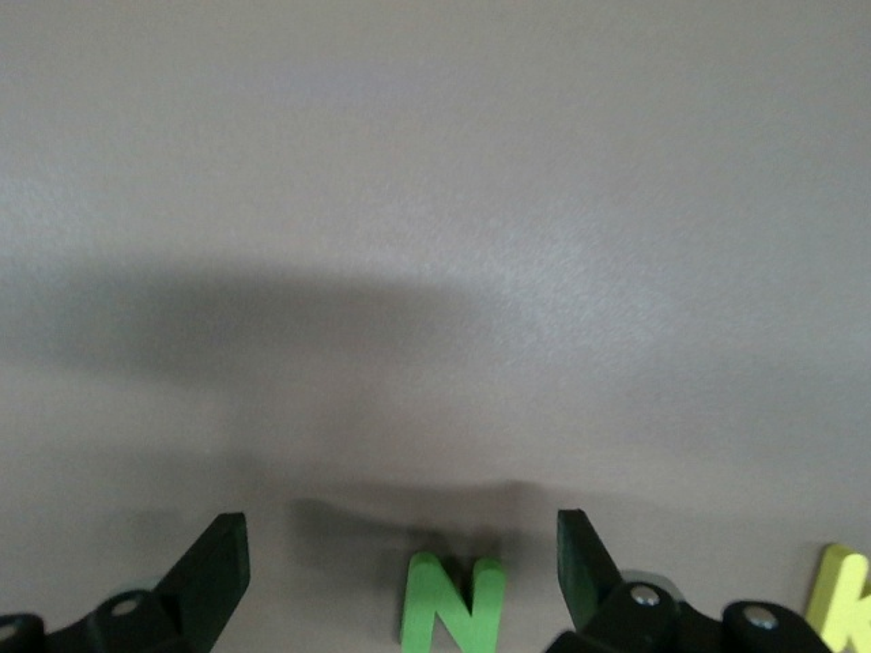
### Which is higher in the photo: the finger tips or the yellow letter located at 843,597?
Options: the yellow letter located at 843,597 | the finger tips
the finger tips

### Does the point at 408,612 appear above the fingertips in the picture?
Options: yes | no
no

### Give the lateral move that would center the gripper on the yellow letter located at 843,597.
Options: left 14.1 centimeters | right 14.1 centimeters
right 14.1 centimeters

